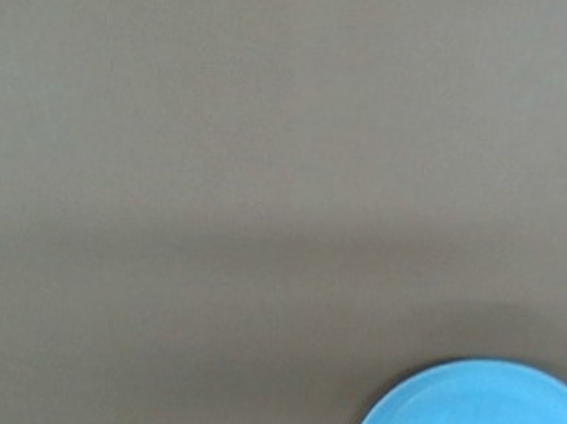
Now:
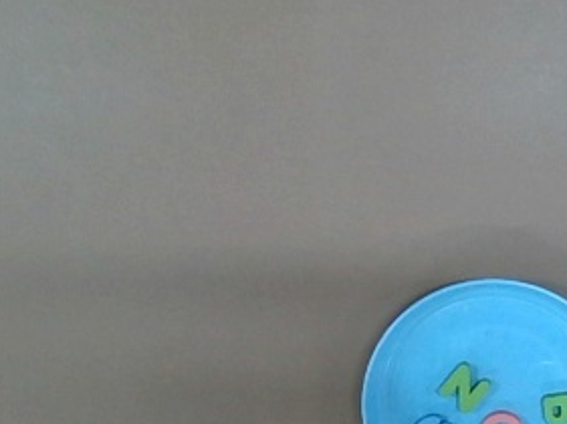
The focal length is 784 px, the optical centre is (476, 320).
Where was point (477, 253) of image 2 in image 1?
[465, 329]
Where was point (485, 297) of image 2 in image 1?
[473, 376]
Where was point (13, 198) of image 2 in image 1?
out of view
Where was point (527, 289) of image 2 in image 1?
[518, 369]
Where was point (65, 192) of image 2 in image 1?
[25, 262]
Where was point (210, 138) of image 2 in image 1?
[180, 206]
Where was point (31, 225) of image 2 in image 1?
out of view
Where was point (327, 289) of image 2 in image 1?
[306, 366]
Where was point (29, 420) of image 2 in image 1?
out of view
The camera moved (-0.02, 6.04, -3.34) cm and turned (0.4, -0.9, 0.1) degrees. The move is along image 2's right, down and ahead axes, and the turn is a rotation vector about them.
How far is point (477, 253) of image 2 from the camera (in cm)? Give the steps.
In image 1: (465, 329)
Lens distortion: small
Corrected for the turn = (465, 329) rotated by (-0.4, 0.9, -0.1) degrees = (477, 334)
Disparity in y = 334 - 253 = 81 px
Pixels from centre = 334 - 320 = 14 px
Depth = (focal length * move down - pixels from centre * move ahead) / disparity = (784 * 6.04 - 14 * (-3.34)) / 81 = (4735.36 - (-46.76)) / 81 = 4782.12 / 81 = 59.0 cm
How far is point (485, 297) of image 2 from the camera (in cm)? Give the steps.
In image 1: (473, 376)
Lens distortion: small
Corrected for the turn = (473, 376) rotated by (-0.4, 0.9, -0.1) degrees = (485, 382)
Disparity in y = 382 - 297 = 85 px
Pixels from centre = 382 - 320 = 62 px
Depth = (focal length * move down - pixels from centre * move ahead) / disparity = (784 * 6.04 - 62 * (-3.34)) / 85 = (4735.36 - (-207.08)) / 85 = 4942.44 / 85 = 58.1 cm
